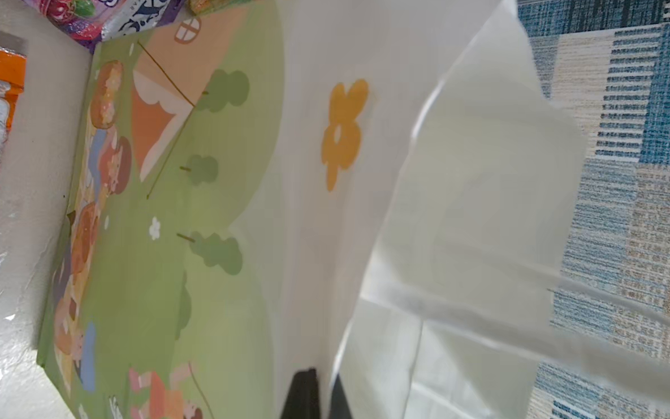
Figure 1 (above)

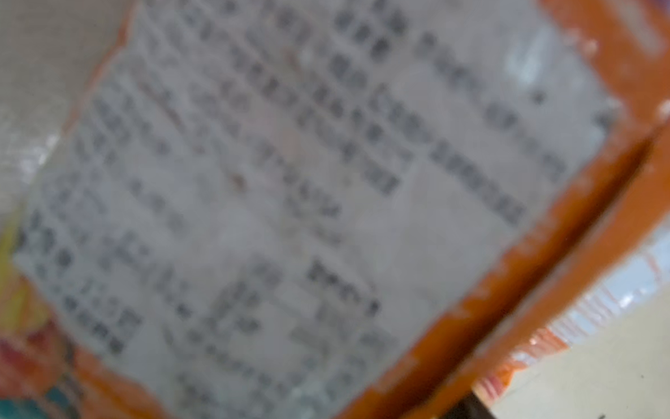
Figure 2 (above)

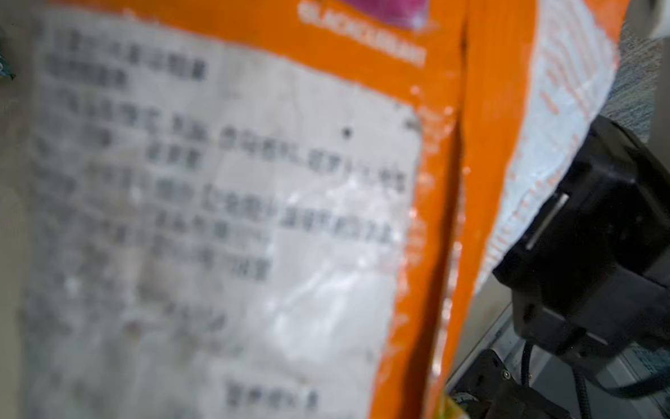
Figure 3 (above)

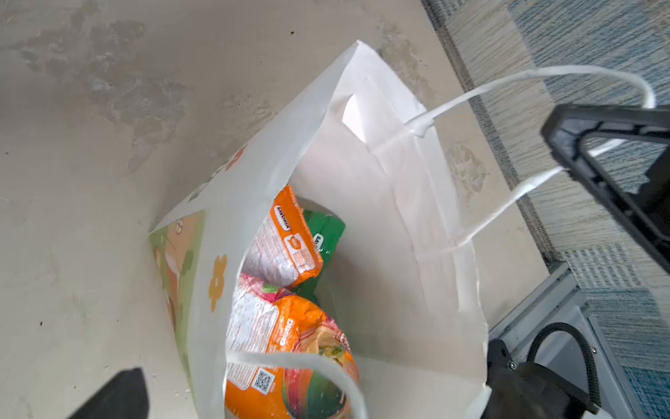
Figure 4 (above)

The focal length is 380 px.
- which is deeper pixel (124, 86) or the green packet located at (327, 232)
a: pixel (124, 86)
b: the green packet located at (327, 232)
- a
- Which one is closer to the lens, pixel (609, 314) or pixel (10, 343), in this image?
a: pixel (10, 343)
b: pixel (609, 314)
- a
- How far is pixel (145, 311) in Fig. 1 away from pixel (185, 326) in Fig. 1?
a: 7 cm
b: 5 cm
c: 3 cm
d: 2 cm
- c
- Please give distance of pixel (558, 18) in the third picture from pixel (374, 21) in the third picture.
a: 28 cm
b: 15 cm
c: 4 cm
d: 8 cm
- c
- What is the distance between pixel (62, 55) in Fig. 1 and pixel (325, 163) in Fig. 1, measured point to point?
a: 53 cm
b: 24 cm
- b
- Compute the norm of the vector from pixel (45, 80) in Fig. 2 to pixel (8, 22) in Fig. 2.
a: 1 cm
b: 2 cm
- a
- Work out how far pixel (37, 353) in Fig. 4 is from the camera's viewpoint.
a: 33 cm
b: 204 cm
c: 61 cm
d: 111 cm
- a
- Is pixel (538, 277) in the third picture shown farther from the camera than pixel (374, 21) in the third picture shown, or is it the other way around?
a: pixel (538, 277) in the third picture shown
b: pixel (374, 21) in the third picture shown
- a
